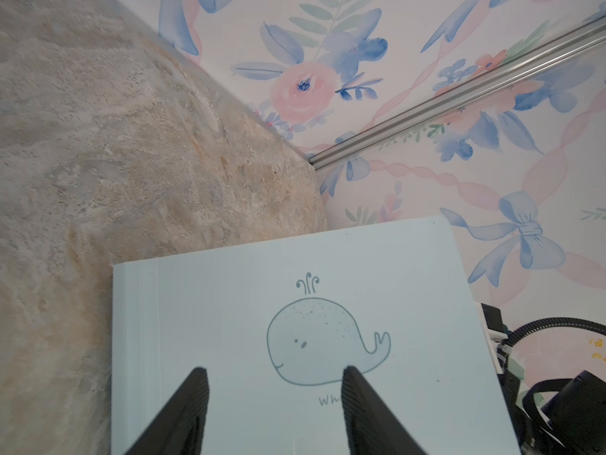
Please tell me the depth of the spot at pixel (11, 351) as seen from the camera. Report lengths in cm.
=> approx. 11.1 cm
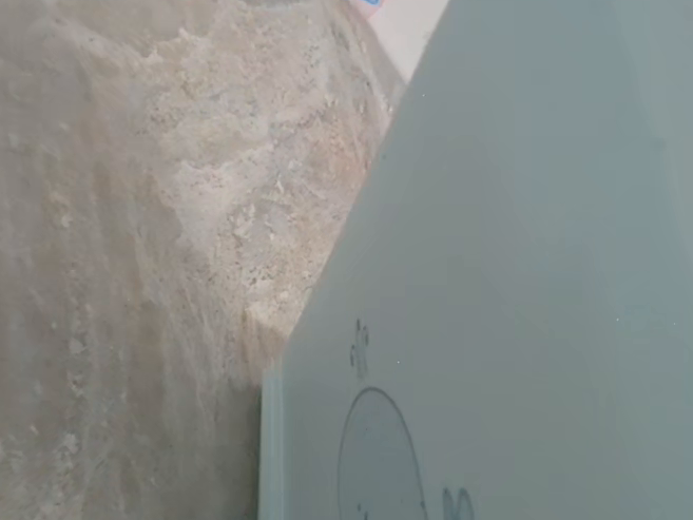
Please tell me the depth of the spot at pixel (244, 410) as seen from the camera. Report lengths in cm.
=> approx. 26.4 cm
